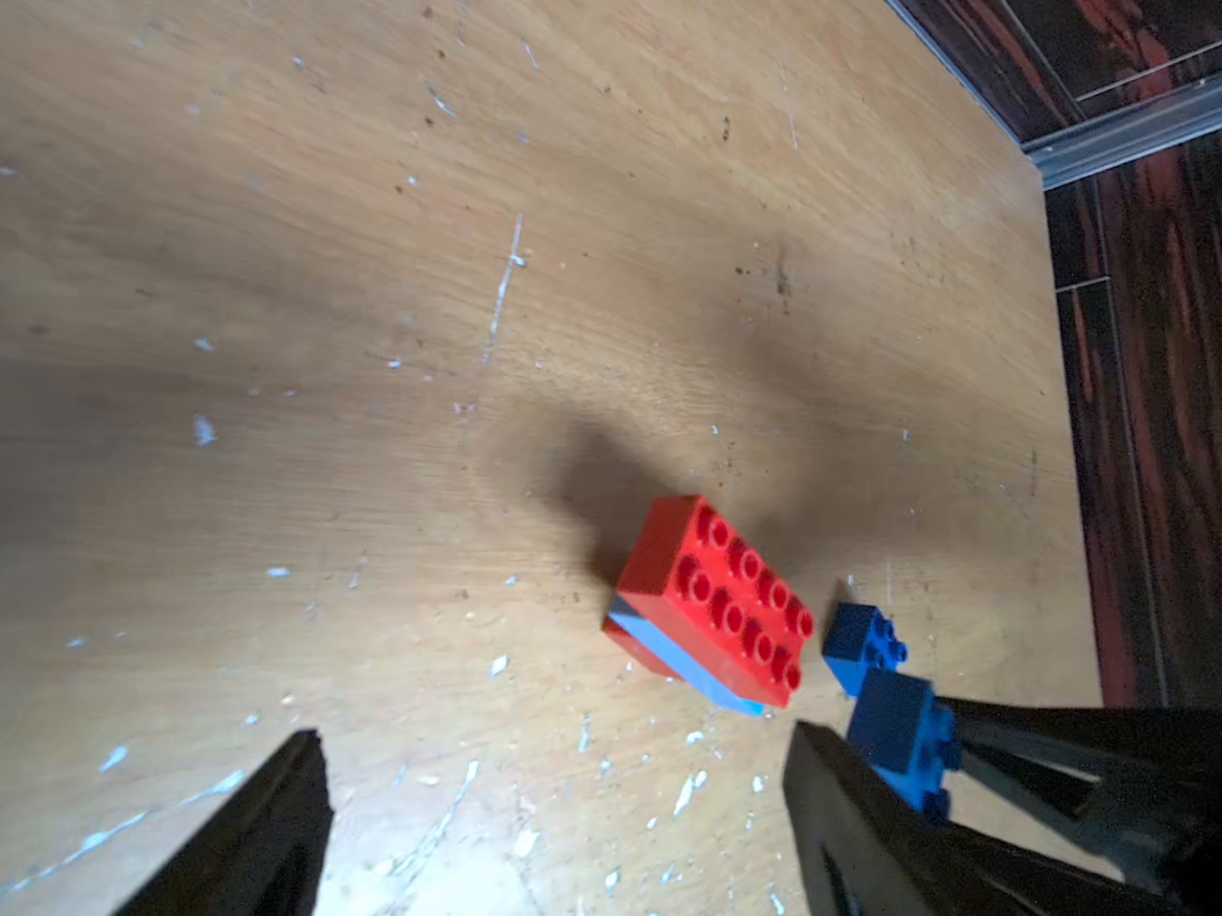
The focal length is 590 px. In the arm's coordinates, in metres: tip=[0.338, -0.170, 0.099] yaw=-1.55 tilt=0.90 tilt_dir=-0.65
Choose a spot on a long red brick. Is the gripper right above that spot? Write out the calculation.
Long red brick: at (718, 598)
Spot straight below the gripper: (349, 668)
Error right in the image ≈ 0.084 m
Error up in the image ≈ 0.016 m
Image right, in the arm's axes = (cos(yaw), sin(yaw)) = (cos(-1.55), sin(-1.55)) = (0.021, -1.000)
Image up, in the arm's axes = (-sin(yaw), cos(yaw)) = (1.000, 0.021)
Move = error right × image right + error up × image up = 0.084 × (0.021, -1.000) + 0.016 × (1.000, 0.021) = (0.018, -0.084) m
New position = tip + move = (0.338, -0.170) + (0.018, -0.084) = (0.356, -0.254) m
Distance to move = √(0.018² + (-0.084)²) = 0.086 m
Lined up (within 0.02 m)? 0.086 ≥ 0.02, so no
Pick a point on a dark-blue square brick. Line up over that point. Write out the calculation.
Dark-blue square brick: at (900, 737)
Spot straight below the gripper: (349, 668)
Error right in the image ≈ 0.152 m
Error up in the image ≈ -0.026 m
Image right, in the arm's axes = (cos(yaw), sin(yaw)) = (cos(-1.55), sin(-1.55)) = (0.021, -1.000)
Image up, in the arm's axes = (-sin(yaw), cos(yaw)) = (1.000, 0.021)
Move = error right × image right + error up × image up = 0.152 × (0.021, -1.000) + (-0.026) × (1.000, 0.021) = (-0.023, -0.153) m
New position = tip + move = (0.338, -0.170) + (-0.023, -0.153) = (0.315, -0.323) m
Distance to move = √((-0.023)² + (-0.153)²) = 0.155 m
Lined up to begin with (within 0.02 m)? 0.155 ≥ 0.02, so no
